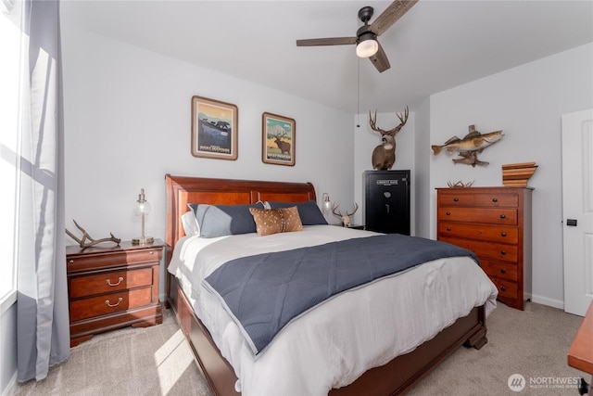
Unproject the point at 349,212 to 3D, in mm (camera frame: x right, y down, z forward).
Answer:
(1010, 281, 4691)

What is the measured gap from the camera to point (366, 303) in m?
1.17

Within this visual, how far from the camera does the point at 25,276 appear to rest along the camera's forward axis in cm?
152

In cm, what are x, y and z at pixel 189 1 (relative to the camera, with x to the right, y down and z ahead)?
(-89, -163, 205)

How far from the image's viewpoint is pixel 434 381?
5.19 feet

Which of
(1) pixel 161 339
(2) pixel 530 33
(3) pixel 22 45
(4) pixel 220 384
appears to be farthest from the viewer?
(2) pixel 530 33

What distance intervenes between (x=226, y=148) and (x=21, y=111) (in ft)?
6.09

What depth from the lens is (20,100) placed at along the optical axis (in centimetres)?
163

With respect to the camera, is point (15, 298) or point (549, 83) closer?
point (15, 298)

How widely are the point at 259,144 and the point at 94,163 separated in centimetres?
189

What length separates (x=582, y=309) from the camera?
100 inches

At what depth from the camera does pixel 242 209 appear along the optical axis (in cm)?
271

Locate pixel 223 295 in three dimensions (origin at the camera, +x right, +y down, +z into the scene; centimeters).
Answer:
(-36, 48, 121)

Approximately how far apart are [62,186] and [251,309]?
5.53 ft

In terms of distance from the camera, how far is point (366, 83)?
3.46 meters

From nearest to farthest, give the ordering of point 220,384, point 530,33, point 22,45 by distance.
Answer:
point 220,384, point 22,45, point 530,33

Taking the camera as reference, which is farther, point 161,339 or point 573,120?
point 573,120

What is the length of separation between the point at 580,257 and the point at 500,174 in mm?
1161

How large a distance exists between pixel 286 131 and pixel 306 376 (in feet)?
11.0

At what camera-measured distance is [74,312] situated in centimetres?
197

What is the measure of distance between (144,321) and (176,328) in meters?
0.30

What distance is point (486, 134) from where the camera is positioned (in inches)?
128

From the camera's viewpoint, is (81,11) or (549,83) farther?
(549,83)
